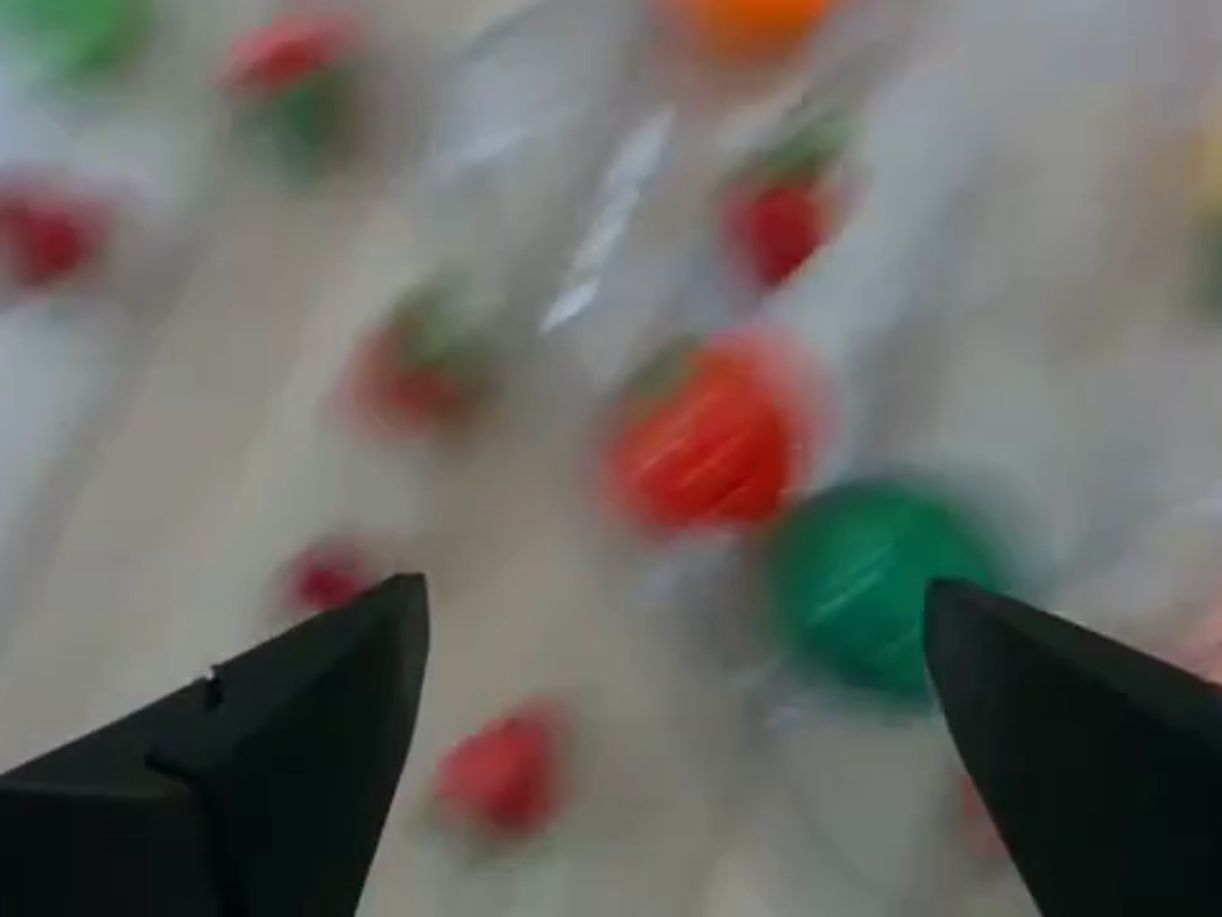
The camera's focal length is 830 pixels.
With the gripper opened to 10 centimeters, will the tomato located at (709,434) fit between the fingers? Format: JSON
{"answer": true}
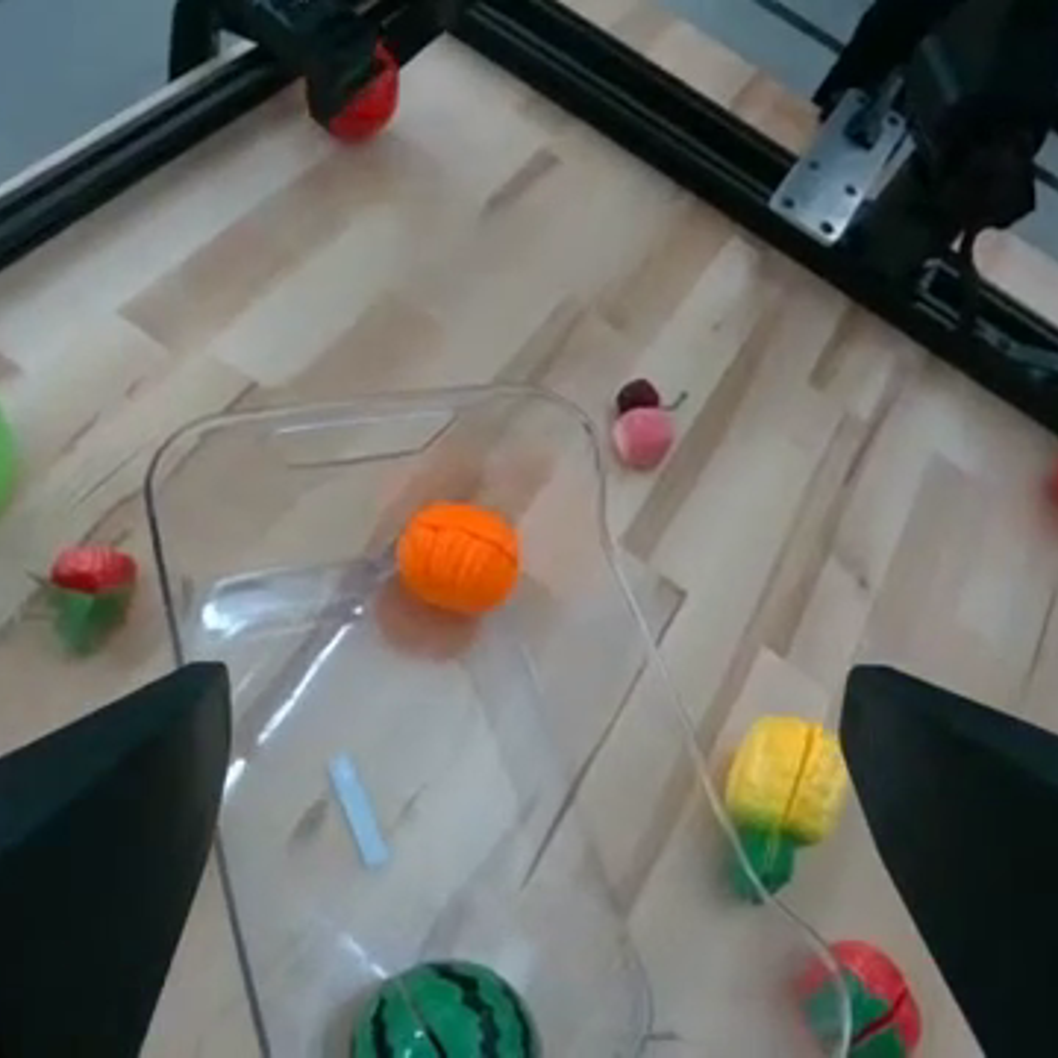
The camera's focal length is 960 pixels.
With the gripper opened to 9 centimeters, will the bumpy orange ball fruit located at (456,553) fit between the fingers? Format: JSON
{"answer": true}
